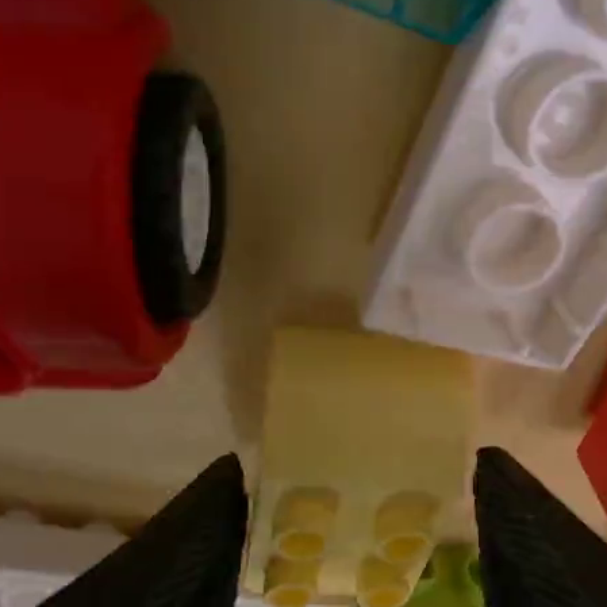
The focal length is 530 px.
Facing the lens head-on, would the white brick at (444,284) be off to your left or right?
A) left B) right
=> A
Is the white brick at (444,284) closer to the image's right edge than to its left edge?
A) no B) yes
=> B
